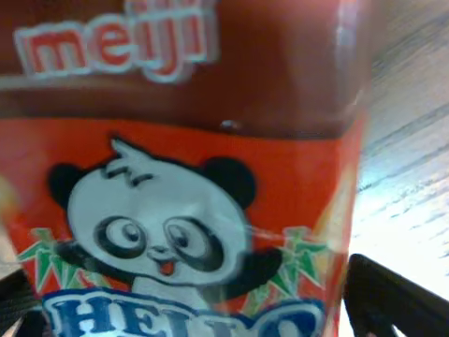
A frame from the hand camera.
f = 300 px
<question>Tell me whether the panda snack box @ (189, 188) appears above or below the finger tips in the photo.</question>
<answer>above</answer>
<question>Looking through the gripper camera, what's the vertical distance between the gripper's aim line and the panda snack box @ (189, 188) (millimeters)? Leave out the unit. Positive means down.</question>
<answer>-51</answer>
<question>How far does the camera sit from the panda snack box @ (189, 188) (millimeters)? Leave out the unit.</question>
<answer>42</answer>
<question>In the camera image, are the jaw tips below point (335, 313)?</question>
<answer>no</answer>
